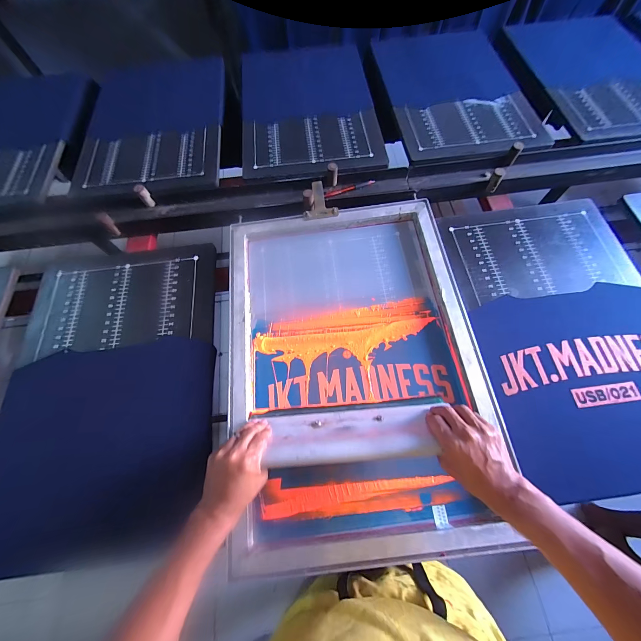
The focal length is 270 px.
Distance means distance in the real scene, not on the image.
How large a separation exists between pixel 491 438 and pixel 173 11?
224.6cm

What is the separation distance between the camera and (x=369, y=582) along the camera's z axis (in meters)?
0.387

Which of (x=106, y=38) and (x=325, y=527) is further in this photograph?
(x=106, y=38)

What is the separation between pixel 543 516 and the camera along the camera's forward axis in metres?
0.316

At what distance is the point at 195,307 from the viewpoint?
59.8 centimetres

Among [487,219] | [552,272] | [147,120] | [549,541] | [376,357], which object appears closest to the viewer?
[549,541]

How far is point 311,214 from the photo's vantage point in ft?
2.088

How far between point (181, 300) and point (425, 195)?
0.615m

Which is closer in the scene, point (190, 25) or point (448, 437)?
point (448, 437)

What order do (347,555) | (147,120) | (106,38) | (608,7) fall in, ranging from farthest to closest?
(106,38), (608,7), (147,120), (347,555)

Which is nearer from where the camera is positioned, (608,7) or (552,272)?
(552,272)

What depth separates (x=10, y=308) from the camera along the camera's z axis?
615mm

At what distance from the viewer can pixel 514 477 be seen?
0.352 m

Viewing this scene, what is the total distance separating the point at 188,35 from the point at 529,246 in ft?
6.486

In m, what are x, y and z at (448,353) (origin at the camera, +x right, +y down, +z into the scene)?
(0.247, 0.063, 0.528)

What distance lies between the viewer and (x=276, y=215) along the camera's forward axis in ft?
2.164

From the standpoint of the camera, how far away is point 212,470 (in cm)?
37.4

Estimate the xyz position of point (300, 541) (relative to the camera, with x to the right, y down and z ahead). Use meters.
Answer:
(-0.031, 0.344, 0.426)

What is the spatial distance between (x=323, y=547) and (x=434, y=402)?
0.287 metres

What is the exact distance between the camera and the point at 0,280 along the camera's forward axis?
0.618 m

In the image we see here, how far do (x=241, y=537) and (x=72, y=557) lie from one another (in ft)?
1.282

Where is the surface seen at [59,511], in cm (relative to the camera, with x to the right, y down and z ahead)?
(-50.7, 37.1, 53.3)

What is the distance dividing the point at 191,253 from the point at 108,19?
1.948m
